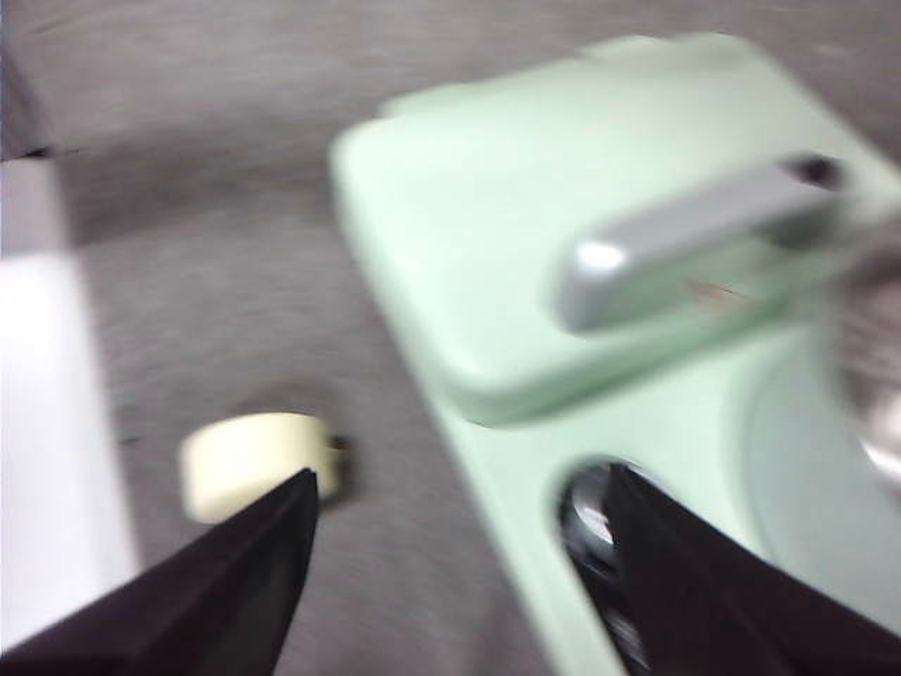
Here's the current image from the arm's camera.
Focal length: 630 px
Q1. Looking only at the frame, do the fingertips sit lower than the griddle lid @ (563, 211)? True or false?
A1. True.

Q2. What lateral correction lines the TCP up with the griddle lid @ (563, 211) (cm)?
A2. It's 4.6cm right.

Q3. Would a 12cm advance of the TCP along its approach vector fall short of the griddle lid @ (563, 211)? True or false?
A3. true

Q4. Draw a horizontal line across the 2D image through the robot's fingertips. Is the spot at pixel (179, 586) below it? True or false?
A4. True.

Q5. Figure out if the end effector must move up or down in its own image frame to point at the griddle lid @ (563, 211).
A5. Camera frame says up.

